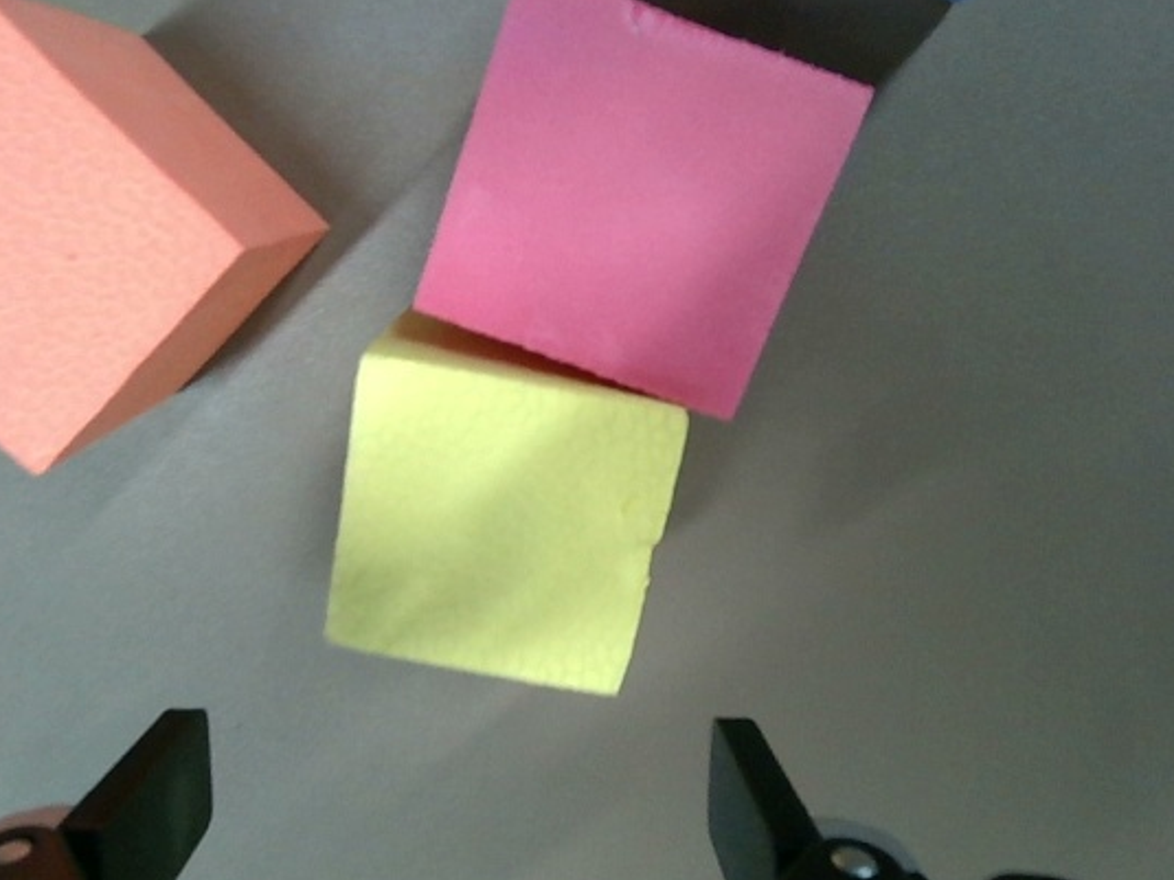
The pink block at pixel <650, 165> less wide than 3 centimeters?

no

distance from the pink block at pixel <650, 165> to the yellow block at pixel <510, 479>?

around 5.9 centimeters

